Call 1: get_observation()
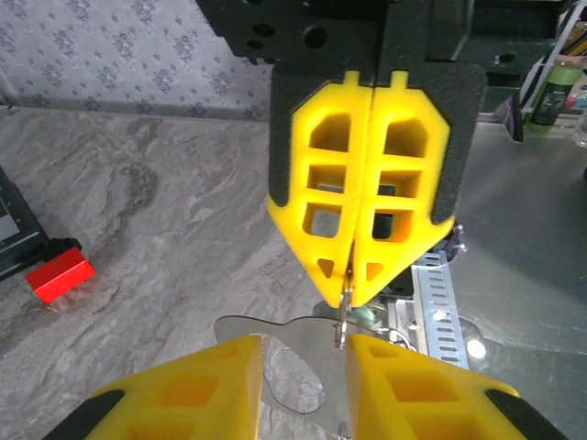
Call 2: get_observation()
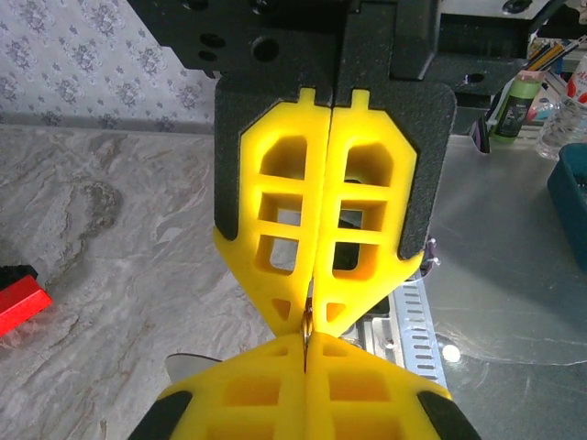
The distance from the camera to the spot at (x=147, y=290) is 0.42 m.
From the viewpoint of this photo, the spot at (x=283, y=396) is 0.06 m away.
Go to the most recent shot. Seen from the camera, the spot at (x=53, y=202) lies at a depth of 0.52 m.
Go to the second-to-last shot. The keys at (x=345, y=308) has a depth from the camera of 0.11 m.
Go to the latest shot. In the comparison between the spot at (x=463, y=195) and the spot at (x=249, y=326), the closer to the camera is the spot at (x=249, y=326).
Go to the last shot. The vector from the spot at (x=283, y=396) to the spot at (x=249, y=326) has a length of 0.35 m.
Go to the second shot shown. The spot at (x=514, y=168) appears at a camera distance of 0.61 m.
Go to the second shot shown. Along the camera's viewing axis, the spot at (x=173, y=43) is 0.09 m out.
